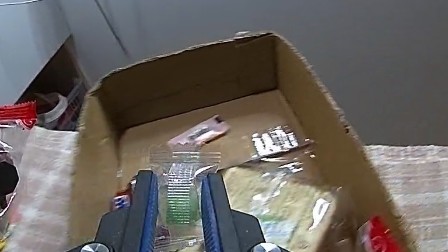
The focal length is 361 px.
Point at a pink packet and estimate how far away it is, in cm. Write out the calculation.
Pixel: (200, 132)
Edge pixels: (178, 146), (225, 122)
Size in pixels = √((225 − 178)² + (146 − 122)²) = 53 px
True size ≈ 4.4 cm
Distance from the camera = focal length × true size / size in pixels = 361 × 4.4 / 53 = 30.0 cm
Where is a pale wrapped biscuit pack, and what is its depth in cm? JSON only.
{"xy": [284, 201], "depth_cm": 19.6}
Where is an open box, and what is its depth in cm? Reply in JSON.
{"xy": [208, 79], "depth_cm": 31.3}
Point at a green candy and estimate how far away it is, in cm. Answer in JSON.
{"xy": [182, 190], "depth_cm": 12.6}
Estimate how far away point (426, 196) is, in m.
0.203
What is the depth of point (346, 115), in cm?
70.8
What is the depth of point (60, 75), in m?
0.863
